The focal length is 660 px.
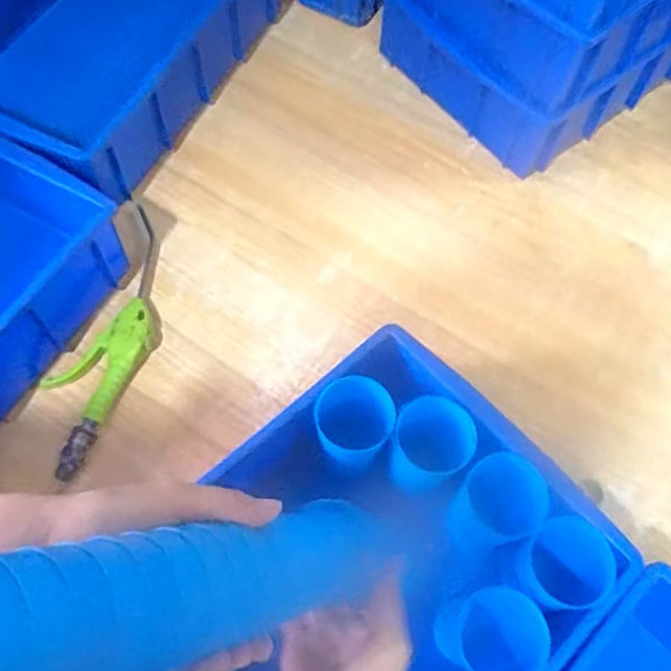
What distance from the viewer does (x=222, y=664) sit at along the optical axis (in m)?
0.320

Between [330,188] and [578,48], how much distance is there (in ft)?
0.934

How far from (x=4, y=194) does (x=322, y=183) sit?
33.0cm

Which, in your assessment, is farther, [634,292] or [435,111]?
[435,111]

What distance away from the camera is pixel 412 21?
0.765 m

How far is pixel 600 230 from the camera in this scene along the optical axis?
2.404ft

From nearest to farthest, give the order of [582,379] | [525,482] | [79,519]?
[79,519] → [525,482] → [582,379]

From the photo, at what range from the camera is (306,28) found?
0.847 meters

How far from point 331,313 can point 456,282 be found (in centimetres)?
14.0

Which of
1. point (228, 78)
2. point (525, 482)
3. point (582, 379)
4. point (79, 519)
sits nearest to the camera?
point (79, 519)

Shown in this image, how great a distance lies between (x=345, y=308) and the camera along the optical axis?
680 millimetres

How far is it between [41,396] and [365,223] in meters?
0.370

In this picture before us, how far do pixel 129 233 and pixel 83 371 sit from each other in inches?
6.43

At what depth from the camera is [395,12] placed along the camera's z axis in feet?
2.544

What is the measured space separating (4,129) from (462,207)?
0.473 metres

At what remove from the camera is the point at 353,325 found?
2.216ft

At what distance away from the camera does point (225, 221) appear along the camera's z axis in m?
0.713

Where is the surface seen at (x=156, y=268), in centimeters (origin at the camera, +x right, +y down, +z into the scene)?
(-18.5, -6.9, 68.1)

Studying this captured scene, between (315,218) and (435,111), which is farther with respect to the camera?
(435,111)

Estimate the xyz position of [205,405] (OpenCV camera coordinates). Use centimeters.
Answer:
(-12.5, 6.8, 63.2)

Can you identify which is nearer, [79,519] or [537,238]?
[79,519]

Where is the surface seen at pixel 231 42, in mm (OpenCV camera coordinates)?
(-122, -346, 777)

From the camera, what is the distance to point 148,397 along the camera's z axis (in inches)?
24.71
